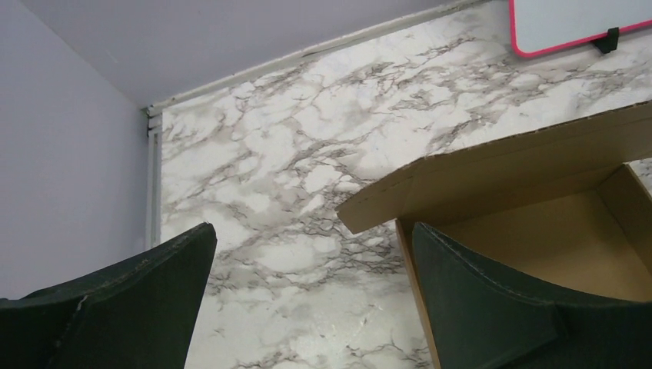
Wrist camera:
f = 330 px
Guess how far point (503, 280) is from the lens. 8.3 centimetres.
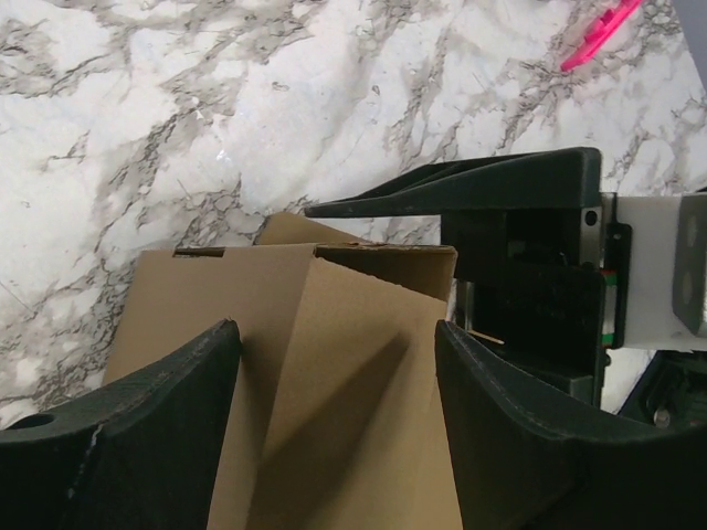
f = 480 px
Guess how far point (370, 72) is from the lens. 37.0 centimetres.
